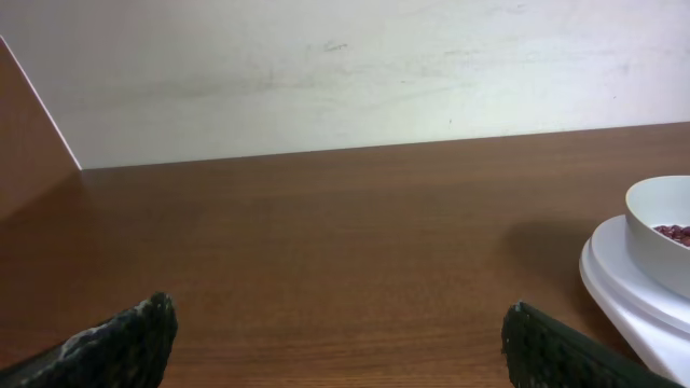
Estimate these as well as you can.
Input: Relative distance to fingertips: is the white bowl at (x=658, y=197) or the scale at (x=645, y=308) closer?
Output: The scale.
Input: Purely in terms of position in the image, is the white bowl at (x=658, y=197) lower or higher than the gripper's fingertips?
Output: Higher.
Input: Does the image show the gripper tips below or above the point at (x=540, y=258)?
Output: Below.
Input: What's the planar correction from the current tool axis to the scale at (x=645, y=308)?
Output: Right 21.2 cm, down 10.9 cm.
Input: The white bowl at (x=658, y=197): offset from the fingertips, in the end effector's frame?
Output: Right 26.2 cm, down 5.8 cm, forward 19.1 cm.
